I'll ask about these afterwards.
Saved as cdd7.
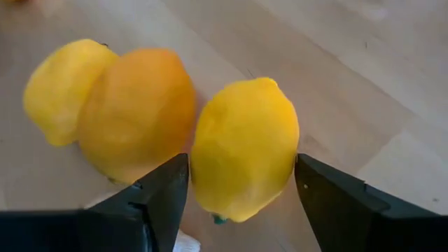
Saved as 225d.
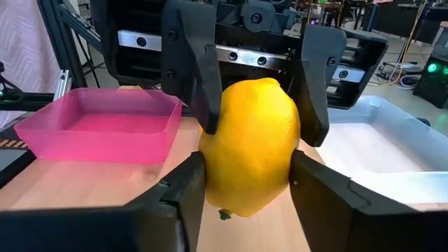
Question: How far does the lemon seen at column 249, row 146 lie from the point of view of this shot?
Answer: 3.6 in

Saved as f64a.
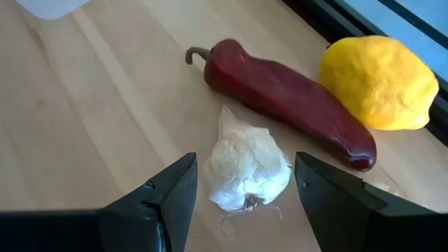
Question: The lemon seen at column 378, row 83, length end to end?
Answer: 2.8 in

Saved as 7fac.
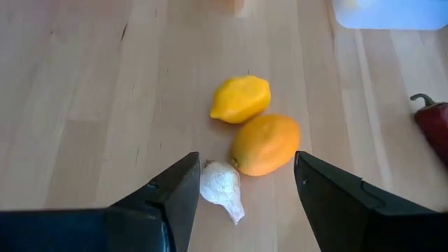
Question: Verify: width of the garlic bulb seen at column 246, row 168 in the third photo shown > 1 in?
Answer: yes

